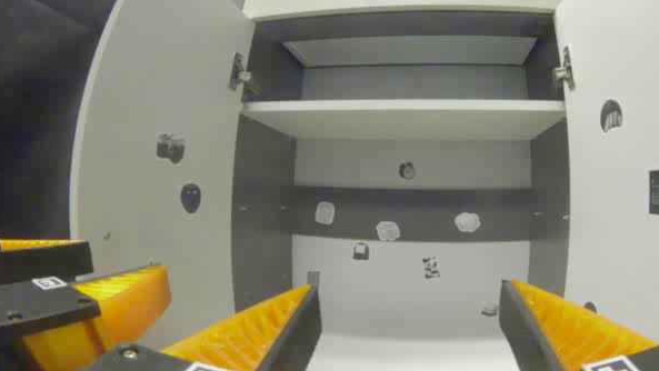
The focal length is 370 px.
### Need to know the nearer one: the point at (245, 228) or the point at (120, 127).
The point at (120, 127).

### Less than 22 centimetres from the camera: is that where the point at (227, 56) is? (yes/no)
No.

### Which of these two is further from the camera: the point at (320, 237), the point at (498, 147)?
The point at (320, 237).

